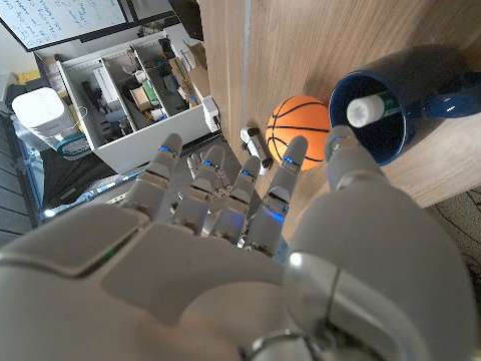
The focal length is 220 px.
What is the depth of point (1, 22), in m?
1.489
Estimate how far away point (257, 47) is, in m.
0.489
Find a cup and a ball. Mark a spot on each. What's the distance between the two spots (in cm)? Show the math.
Cup: pixel (415, 76), depth ≈ 17.5 cm
Ball: pixel (299, 118), depth ≈ 33.4 cm
Difference across the image ≈ 6.4 cm
Depth difference = 33.4 − 17.5 = 15.9 cm
Total distance = √(difference across the image² + depth difference²) = √(6.4² + 15.9²) = 17.1 cm
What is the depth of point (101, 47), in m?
2.020
